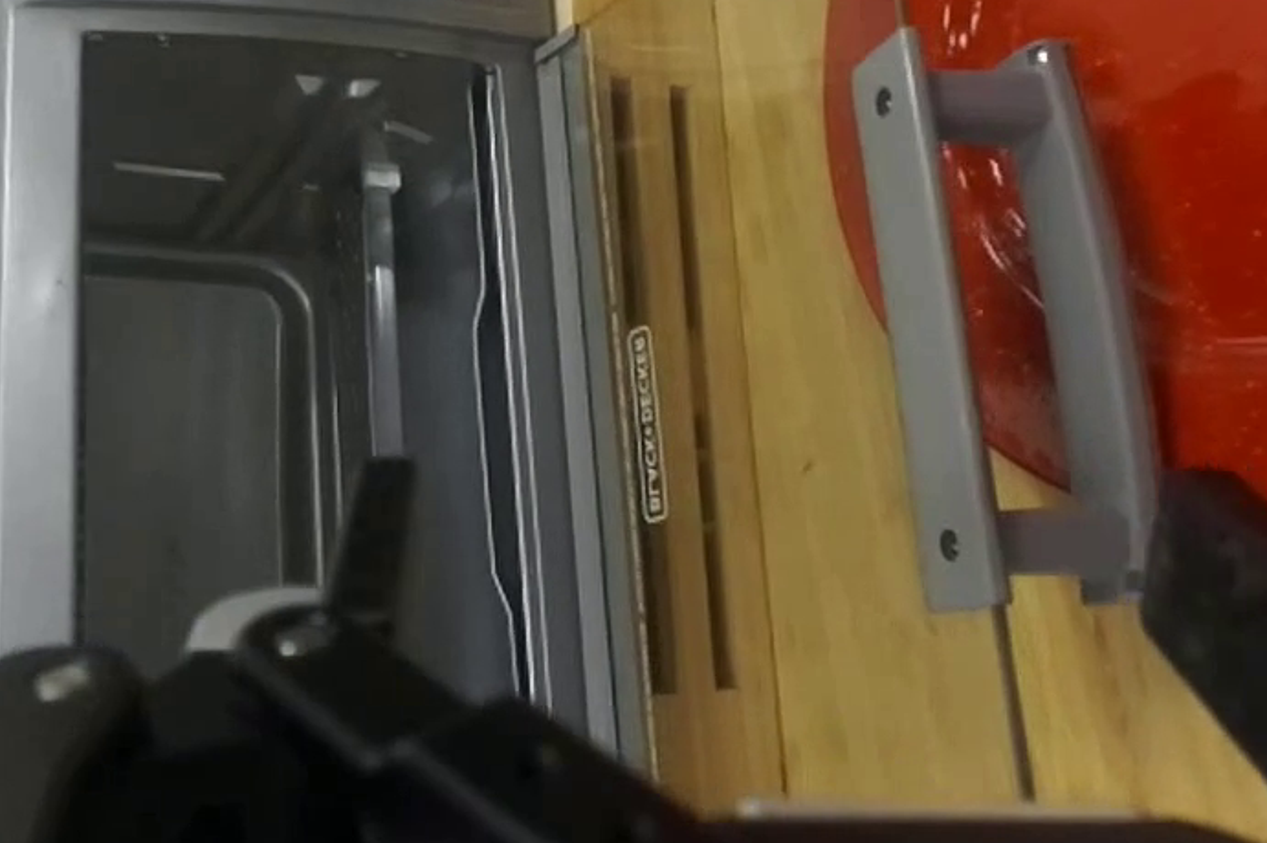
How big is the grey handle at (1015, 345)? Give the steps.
Physical size ≈ 11.7 cm
Edges: (975, 71), (1048, 572)
Size in pixels = √((1048 - 975)² + (572 - 71)²) = 506 px
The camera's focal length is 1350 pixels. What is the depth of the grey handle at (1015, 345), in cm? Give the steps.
Distance from the camera = focal length · physical size / size in pixels = 1350 · 11.7 / 506 = 31.2 cm
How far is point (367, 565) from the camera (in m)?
0.129
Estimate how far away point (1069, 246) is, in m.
0.317
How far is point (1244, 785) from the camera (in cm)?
29.8
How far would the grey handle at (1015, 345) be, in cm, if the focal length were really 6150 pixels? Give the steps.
Distance from the camera = focal length · physical size / size in pixels = 6150 · 11.7 / 506 = 142.2 cm
